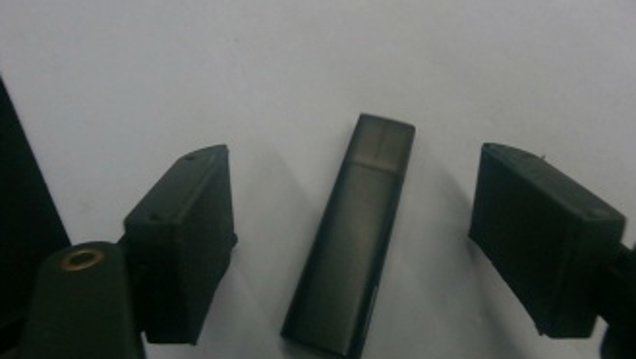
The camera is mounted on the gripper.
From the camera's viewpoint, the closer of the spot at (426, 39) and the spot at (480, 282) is the spot at (480, 282).
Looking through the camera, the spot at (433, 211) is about 10.9 cm away.
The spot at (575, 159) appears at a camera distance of 11.3 cm.
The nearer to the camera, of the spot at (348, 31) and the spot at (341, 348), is the spot at (341, 348).
